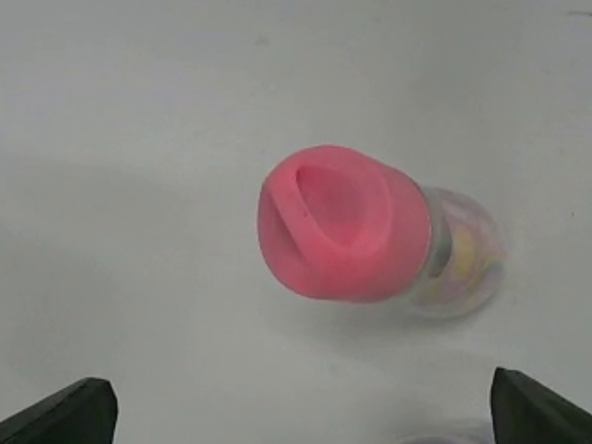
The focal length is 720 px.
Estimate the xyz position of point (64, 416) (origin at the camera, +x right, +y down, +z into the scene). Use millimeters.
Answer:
(-40, 33, 121)

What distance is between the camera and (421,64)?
31.4 cm

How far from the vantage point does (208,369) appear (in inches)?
13.69

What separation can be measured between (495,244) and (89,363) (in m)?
0.23

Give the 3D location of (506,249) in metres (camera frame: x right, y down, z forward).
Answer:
(0.085, 0.011, 0.284)

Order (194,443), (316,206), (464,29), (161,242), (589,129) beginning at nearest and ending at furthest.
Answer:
1. (316,206)
2. (589,129)
3. (464,29)
4. (194,443)
5. (161,242)

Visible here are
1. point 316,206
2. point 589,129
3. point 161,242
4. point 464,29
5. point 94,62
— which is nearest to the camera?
point 316,206

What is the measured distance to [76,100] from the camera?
417mm

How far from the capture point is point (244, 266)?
1.130 ft

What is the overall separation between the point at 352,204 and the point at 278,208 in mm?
19

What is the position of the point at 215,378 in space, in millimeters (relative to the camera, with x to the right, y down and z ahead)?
(-39, 76, 345)

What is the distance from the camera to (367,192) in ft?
0.61

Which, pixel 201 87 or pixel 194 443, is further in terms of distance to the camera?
pixel 201 87

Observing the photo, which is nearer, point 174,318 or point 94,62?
point 174,318

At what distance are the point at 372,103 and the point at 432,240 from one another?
13.0 centimetres

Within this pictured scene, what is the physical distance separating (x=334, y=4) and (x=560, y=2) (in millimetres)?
102

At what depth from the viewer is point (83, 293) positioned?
0.40m

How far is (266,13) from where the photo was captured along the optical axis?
14.12 inches

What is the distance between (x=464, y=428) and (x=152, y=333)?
6.63 inches

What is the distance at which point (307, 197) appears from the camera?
18.9cm

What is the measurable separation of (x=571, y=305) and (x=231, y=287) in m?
0.16

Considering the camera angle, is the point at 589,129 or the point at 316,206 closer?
the point at 316,206

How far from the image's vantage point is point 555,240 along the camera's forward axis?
0.28m
